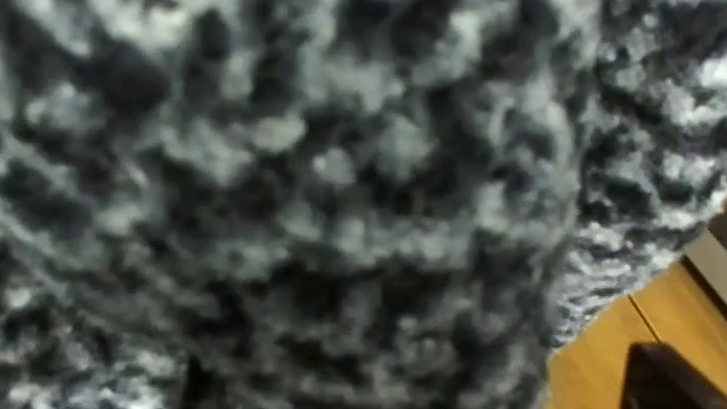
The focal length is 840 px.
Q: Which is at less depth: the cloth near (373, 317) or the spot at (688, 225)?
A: The cloth near (373, 317) is the nearer one.
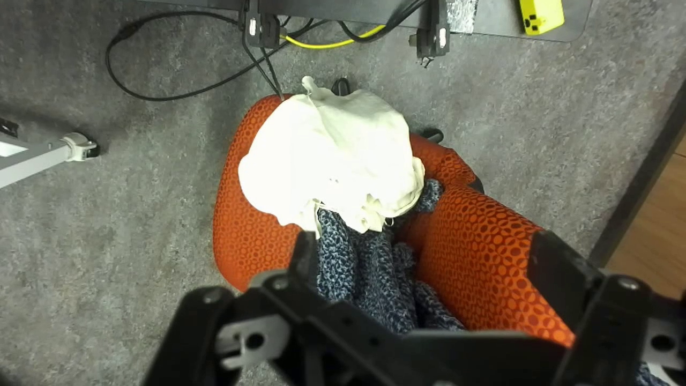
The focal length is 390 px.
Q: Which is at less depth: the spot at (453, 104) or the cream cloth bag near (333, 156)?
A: The cream cloth bag near (333, 156) is the nearer one.
